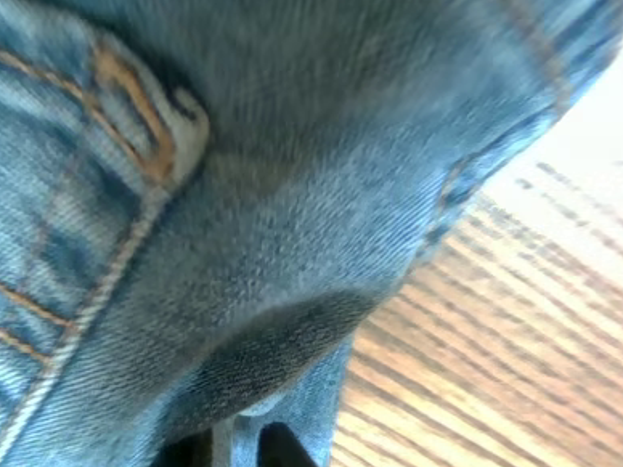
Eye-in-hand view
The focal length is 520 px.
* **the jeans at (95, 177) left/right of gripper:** left
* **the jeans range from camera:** 4 inches
